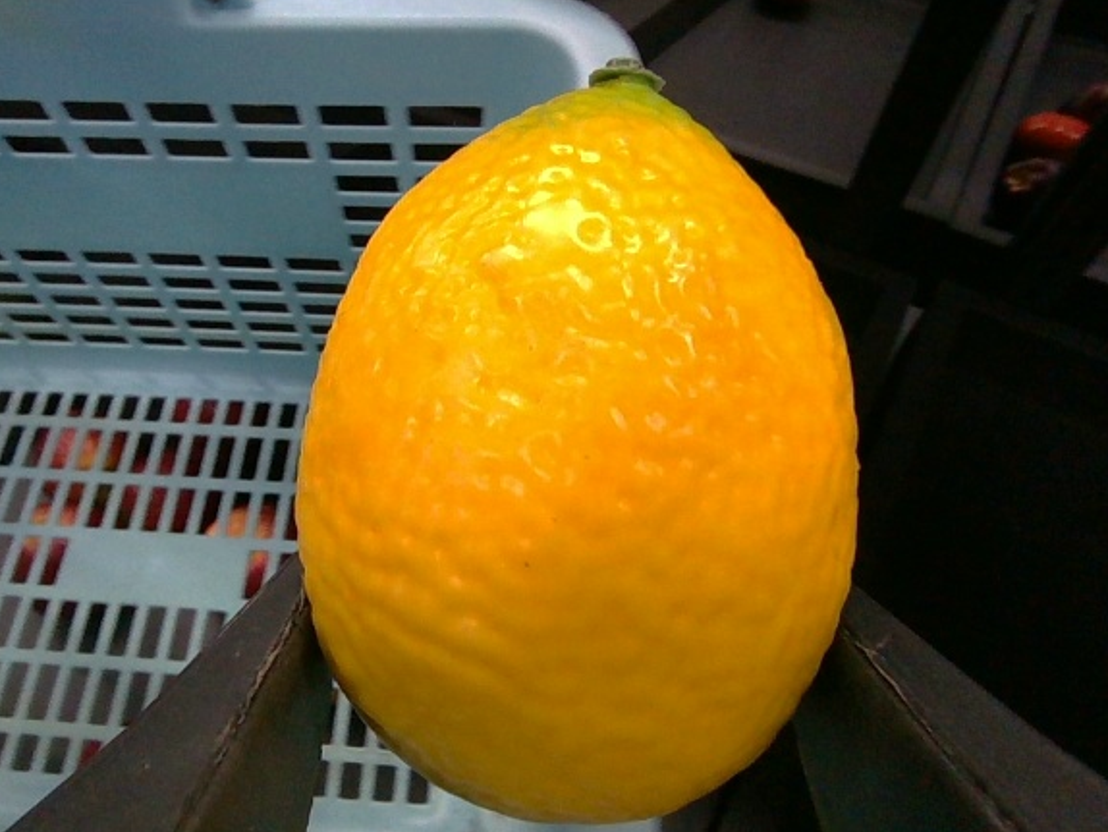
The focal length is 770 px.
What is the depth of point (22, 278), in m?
0.341
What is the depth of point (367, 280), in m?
0.079
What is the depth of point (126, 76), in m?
0.243
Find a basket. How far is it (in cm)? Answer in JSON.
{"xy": [141, 166], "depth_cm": 27.3}
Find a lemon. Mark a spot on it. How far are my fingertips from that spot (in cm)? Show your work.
Where the fingertips would meet: at (553, 566), depth ~ 10.0 cm
Lemon: at (580, 452), depth ~ 6.4 cm
Forward = object depth - fingertip depth = 6.4 - 10.0 = -3.6 cm
Right of the fingertips ~ -0.1 cm
Down from the fingertips ~ -1.8 cm
Distance = sqrt(forward**2 + right**2 + down**2) = sqrt((-3.6)**2 + (-0.1)**2 + (-1.8)**2) = 4.0 cm
